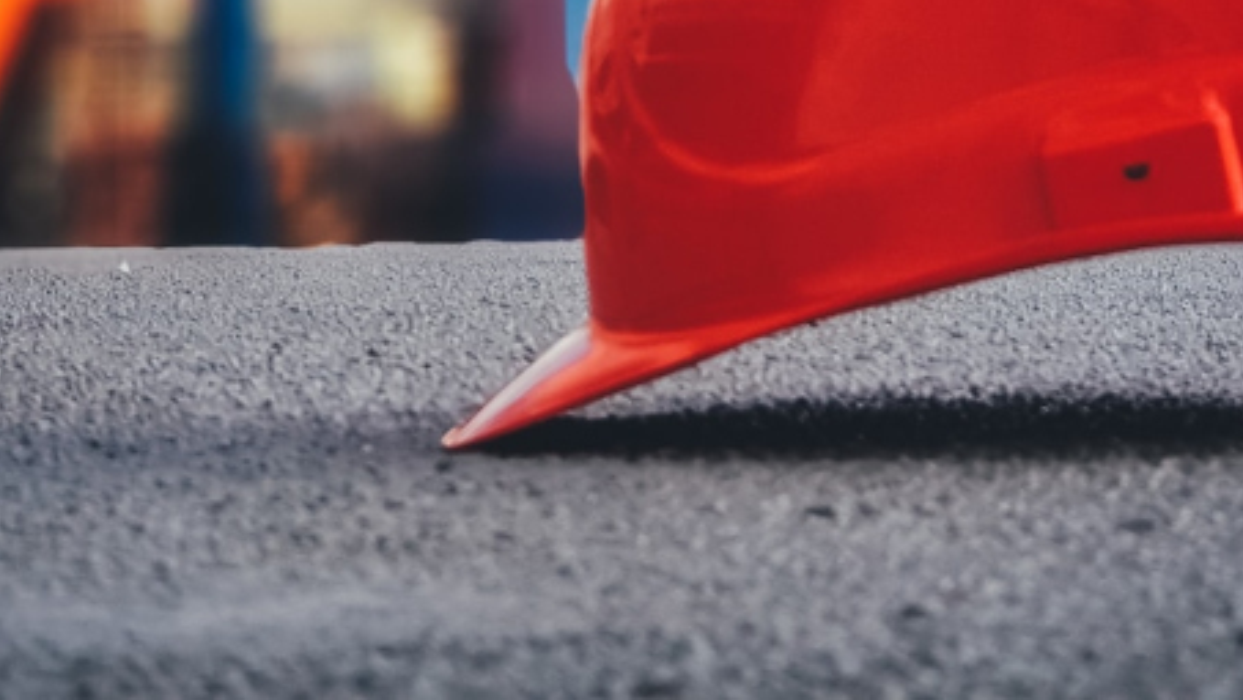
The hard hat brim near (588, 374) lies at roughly 77 cm from the camera.
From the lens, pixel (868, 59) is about 76 cm away.
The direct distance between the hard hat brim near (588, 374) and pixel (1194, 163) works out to 15 cm.
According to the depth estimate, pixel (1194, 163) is 76 cm from the camera.
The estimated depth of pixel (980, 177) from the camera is 76 cm.
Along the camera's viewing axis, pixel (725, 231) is 77 cm out.
